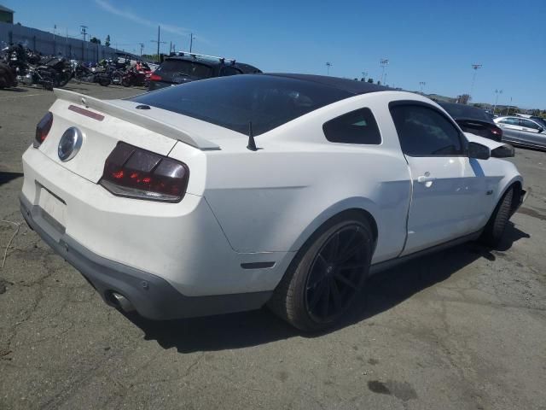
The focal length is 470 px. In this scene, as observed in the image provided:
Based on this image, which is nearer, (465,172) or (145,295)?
(145,295)

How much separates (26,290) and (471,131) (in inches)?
437

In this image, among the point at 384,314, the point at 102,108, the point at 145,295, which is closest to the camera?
the point at 145,295

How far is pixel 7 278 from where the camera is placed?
9.99 feet

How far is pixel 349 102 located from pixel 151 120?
129 cm

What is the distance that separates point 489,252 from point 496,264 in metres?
0.36

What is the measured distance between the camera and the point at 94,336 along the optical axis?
2.60 meters

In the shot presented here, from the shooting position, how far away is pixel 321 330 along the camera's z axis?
2932mm

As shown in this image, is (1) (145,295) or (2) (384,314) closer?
(1) (145,295)

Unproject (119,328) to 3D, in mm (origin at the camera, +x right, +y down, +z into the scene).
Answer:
(-876, 705, 2709)

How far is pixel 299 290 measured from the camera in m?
2.63

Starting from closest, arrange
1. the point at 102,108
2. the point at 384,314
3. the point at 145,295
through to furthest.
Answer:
the point at 145,295, the point at 102,108, the point at 384,314

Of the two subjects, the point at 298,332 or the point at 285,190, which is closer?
the point at 285,190

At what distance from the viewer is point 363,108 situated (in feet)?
9.98

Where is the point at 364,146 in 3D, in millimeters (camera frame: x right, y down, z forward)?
(574, -366, 2963)

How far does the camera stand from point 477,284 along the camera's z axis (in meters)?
4.05

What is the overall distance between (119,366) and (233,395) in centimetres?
60

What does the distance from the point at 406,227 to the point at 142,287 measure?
6.23ft

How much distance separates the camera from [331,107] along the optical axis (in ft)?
9.39

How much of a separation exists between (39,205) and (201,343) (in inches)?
47.6

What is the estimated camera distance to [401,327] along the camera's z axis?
10.3 ft

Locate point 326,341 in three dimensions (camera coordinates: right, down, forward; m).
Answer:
(0.32, 0.82, 2.86)

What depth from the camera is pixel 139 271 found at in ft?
7.09
